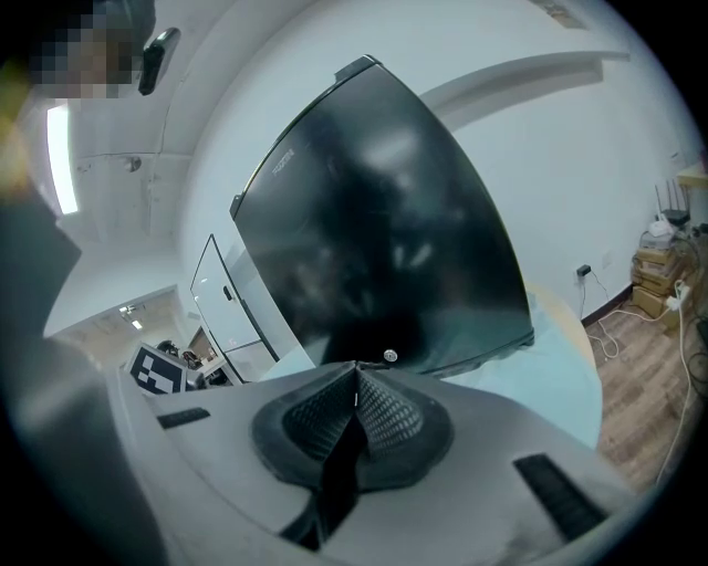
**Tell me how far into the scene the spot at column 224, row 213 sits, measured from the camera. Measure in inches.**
Approximately 42.5 inches.

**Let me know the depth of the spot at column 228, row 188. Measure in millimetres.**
Approximately 984 millimetres.

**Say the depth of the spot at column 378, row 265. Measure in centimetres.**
Approximately 20.7 centimetres.

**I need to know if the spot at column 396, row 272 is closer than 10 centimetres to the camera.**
No.

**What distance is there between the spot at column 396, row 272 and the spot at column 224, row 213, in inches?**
Approximately 59.6 inches.

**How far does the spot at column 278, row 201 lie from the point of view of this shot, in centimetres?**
Approximately 23.6 centimetres.

